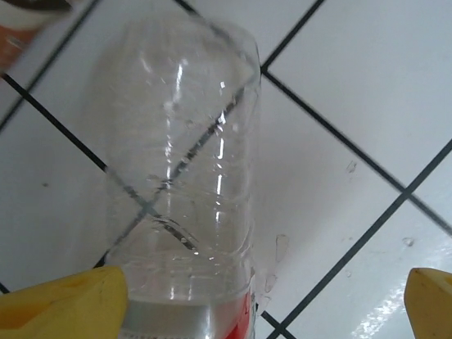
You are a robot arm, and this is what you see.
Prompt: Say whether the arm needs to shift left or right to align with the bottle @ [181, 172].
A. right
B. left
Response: B

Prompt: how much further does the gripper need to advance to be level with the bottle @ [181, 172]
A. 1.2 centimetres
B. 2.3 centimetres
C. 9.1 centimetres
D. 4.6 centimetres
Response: C

